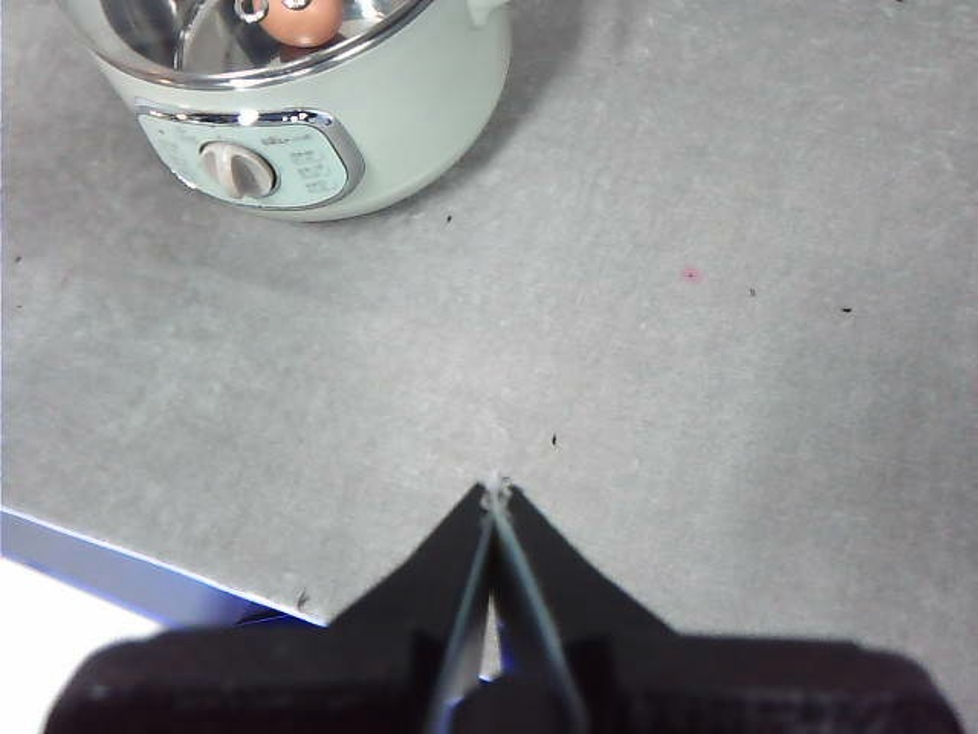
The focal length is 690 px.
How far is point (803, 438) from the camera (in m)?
0.378
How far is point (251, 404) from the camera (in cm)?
41.9
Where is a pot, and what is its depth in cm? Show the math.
Position in the image: (398, 123)
Edge pixels: (132, 111), (492, 111)
Span in the image = 492 - 132 = 360 px
Real span ≈ 20.4 cm
Distance from the camera = focal length * real span / span in the image = 690 * 20.4 / 360 = 39.1 cm
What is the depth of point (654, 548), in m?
0.366
